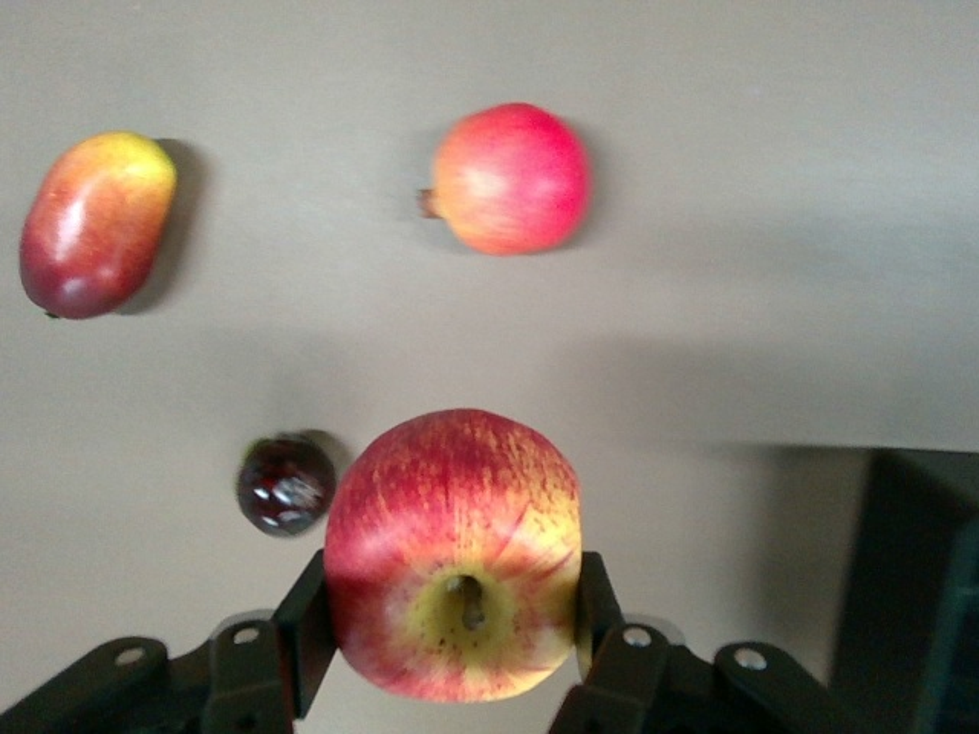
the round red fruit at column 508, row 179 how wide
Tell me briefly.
That'd be about 8.0 centimetres.

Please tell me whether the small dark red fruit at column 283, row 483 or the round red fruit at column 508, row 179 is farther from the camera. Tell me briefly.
The small dark red fruit.

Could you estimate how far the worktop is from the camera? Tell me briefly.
Roughly 33.0 centimetres.

